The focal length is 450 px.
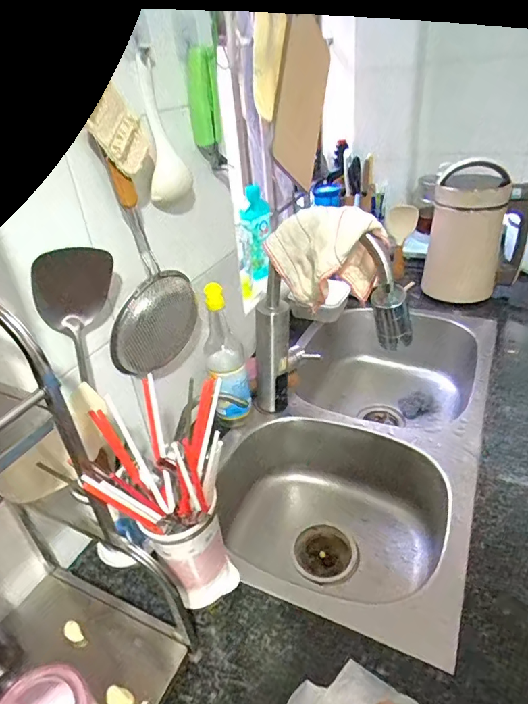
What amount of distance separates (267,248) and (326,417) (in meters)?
0.334

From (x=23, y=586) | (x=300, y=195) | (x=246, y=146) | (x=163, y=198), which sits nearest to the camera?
(x=23, y=586)

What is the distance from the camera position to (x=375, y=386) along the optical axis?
118.8 cm

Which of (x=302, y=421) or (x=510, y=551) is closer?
(x=510, y=551)

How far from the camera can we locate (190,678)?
0.489 metres

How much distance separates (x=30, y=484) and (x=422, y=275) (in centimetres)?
118.4

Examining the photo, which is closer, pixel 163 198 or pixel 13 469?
pixel 13 469

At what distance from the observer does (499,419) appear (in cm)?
79.4

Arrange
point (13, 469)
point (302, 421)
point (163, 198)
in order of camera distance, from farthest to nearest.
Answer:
point (302, 421) > point (163, 198) > point (13, 469)

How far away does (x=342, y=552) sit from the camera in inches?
30.89

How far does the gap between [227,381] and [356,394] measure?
0.523m

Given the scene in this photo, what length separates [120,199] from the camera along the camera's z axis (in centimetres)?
55.4

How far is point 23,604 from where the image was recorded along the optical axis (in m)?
0.550

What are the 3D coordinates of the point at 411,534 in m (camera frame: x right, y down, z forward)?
(0.248, 0.306, 0.762)

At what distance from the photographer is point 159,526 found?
18.03 inches

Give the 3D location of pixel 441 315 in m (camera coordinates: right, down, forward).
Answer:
(0.432, -0.090, 1.105)

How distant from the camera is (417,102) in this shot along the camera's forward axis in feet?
5.124

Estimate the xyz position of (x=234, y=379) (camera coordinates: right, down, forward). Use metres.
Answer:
(-0.050, 0.047, 0.775)

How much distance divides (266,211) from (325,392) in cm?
48.7

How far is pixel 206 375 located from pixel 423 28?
45.44 inches

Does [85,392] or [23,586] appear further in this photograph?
[23,586]

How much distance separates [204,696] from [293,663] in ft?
0.328

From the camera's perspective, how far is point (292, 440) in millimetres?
844
